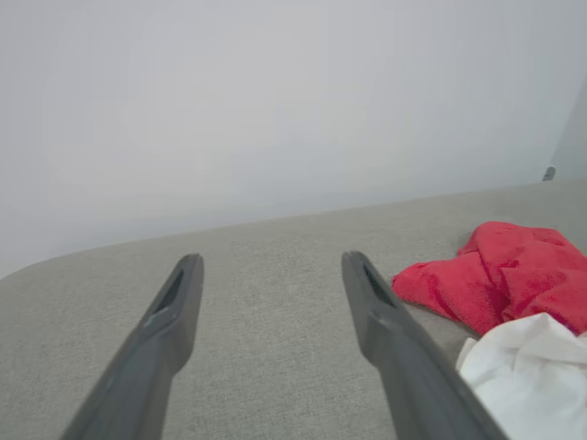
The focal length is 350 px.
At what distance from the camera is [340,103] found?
1.851ft

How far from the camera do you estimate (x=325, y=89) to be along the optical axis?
545 mm

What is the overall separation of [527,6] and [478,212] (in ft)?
1.250

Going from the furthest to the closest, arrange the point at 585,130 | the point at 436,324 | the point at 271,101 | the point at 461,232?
the point at 585,130, the point at 271,101, the point at 461,232, the point at 436,324

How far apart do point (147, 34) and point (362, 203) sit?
0.451 meters

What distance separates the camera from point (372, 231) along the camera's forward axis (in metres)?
0.451

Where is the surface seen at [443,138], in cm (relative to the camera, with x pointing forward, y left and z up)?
(65.7, -27.6, 15.0)

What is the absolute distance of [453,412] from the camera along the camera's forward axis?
60mm

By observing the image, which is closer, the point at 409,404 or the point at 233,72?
the point at 409,404

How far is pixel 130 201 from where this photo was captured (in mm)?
555

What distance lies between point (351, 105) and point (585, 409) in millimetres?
477

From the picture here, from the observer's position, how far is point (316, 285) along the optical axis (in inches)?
14.35

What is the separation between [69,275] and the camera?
0.410 metres

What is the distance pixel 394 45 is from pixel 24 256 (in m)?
0.700

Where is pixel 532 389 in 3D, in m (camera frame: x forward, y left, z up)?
(0.217, -0.145, -0.103)

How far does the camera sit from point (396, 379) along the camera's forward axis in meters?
0.073

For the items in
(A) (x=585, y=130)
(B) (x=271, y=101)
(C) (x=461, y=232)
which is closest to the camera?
(C) (x=461, y=232)

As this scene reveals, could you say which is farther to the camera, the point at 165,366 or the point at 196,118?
the point at 196,118

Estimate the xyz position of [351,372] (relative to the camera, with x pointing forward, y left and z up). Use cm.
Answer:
(28.3, -4.6, -12.1)

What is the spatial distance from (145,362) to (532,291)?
0.295 m

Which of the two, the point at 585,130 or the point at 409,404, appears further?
the point at 585,130

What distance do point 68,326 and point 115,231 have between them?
0.866ft

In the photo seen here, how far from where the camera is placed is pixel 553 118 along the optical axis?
70.6cm
